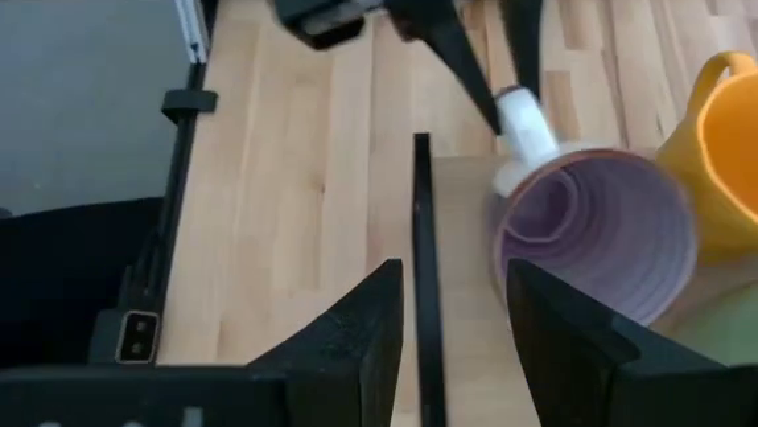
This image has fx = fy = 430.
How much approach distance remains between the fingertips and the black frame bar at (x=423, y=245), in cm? That'd be 12.6 centimetres.
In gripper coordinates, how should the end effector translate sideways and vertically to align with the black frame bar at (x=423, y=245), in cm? It's 0.9 centimetres to the left and 5.5 centimetres down in the gripper's frame.
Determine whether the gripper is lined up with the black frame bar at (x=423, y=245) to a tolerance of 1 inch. No
